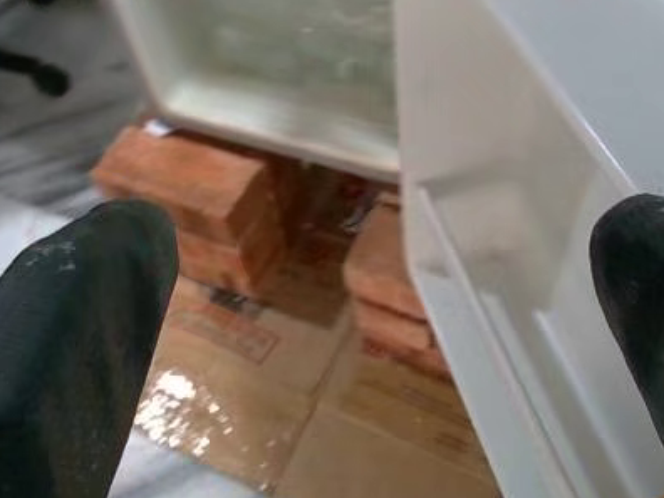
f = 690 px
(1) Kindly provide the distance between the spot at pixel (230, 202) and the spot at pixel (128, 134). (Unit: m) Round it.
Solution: Estimated: 0.20m.
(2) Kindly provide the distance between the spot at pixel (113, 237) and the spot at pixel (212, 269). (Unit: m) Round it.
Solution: Estimated: 0.88m.
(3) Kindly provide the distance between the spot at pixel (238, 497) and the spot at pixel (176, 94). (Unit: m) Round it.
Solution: Estimated: 0.50m.
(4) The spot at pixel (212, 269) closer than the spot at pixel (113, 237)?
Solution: No
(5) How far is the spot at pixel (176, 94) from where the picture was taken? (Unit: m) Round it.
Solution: That's 0.86m.
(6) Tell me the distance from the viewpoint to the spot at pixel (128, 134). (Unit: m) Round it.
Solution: It's about 0.93m away.
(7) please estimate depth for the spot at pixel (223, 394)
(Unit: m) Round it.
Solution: Looks like 0.92m.
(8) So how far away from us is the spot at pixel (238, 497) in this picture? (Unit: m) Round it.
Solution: About 0.85m.
